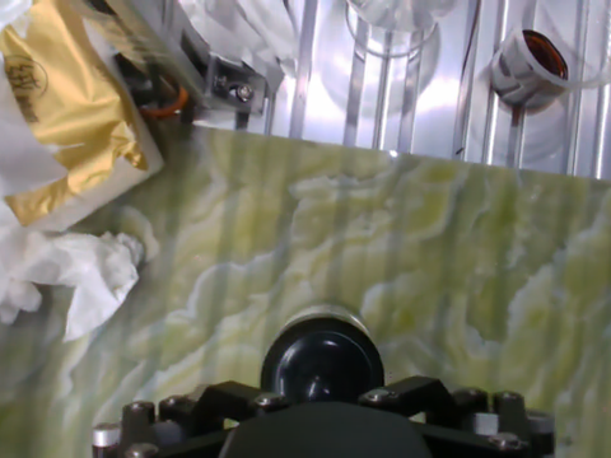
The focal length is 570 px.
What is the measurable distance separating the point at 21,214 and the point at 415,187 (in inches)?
10.32

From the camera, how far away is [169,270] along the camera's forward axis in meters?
0.409

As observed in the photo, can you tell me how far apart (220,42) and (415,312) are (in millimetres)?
225

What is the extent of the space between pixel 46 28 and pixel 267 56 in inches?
5.37

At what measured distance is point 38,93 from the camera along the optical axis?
347 millimetres

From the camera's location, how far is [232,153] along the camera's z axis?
0.411 meters

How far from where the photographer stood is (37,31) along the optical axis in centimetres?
35.2

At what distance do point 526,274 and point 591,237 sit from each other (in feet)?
0.176

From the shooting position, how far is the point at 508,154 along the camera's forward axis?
407 millimetres

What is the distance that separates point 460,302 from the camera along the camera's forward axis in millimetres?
402

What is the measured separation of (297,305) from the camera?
40.6 cm

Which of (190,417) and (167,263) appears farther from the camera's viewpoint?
(167,263)

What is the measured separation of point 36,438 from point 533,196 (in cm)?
38.5

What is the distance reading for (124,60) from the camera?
1.259ft

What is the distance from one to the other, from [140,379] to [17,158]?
16.9 cm

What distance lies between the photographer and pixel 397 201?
0.407m

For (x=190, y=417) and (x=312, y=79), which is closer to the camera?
(x=190, y=417)

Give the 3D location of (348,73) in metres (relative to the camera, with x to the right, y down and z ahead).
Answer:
(0.031, -0.113, 0.413)

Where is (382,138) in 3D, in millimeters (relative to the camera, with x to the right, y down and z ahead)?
(55, -66, 410)

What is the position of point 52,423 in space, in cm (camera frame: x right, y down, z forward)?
(-17.2, 13.3, 40.6)
